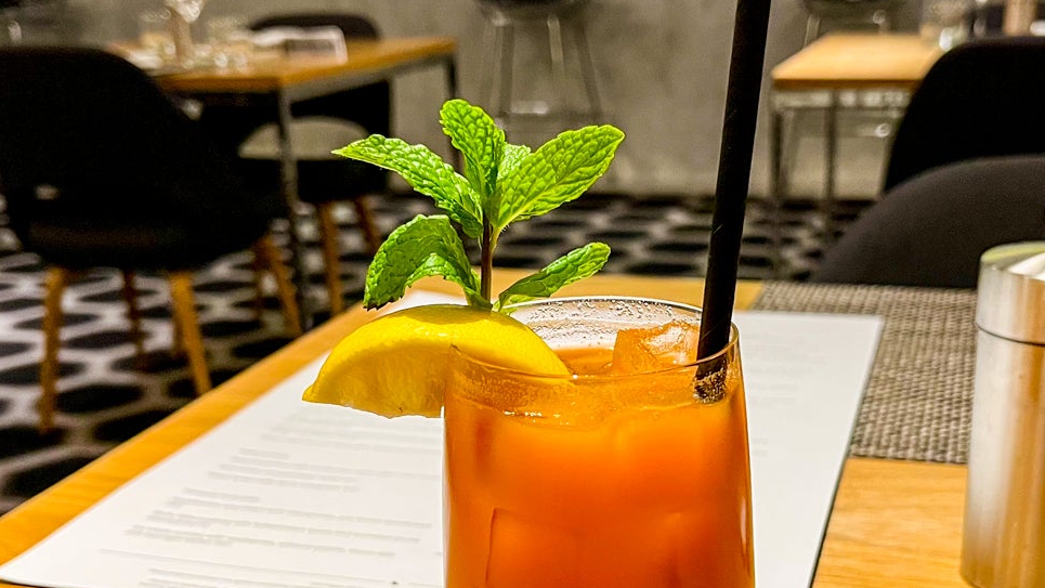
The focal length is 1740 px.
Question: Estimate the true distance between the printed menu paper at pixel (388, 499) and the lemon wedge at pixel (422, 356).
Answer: 253 millimeters

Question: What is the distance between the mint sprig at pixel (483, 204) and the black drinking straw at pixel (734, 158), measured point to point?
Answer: 59 millimeters

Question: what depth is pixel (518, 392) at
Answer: 354 millimeters

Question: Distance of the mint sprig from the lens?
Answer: 375 millimeters

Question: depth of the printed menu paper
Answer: 613 millimeters

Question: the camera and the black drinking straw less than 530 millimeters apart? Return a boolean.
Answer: True

